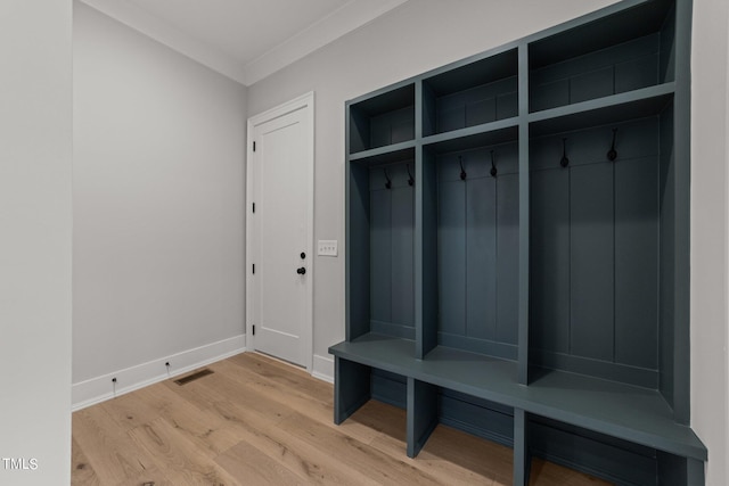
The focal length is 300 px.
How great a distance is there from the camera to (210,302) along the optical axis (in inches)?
113

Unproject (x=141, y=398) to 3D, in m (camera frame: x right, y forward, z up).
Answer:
(-1.62, 2.19, -1.13)

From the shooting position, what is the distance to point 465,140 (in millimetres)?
1654

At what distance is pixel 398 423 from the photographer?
6.13 feet

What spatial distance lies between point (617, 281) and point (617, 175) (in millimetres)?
495

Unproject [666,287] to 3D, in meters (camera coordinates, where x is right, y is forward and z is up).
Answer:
(1.25, 1.25, -0.18)

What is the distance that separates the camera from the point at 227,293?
300 cm

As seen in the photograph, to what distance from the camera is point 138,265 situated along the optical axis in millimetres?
2406

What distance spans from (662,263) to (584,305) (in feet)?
1.15

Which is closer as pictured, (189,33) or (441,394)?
(441,394)

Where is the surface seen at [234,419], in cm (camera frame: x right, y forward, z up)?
(-83, 193, -113)

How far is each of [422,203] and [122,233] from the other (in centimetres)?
227

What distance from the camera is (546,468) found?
4.89 ft

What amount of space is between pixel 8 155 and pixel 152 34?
9.24ft

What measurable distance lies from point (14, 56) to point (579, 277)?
1967mm

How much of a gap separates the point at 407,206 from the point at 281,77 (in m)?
1.85

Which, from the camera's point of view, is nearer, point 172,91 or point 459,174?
point 459,174

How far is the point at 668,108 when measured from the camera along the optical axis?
124 centimetres

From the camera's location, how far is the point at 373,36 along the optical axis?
2219 mm

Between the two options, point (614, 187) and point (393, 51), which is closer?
point (614, 187)

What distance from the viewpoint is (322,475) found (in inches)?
57.7

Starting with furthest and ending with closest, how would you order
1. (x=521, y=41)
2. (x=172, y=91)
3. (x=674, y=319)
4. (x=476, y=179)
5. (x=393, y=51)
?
(x=172, y=91), (x=393, y=51), (x=476, y=179), (x=521, y=41), (x=674, y=319)

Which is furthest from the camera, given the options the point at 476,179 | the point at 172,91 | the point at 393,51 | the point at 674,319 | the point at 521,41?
the point at 172,91
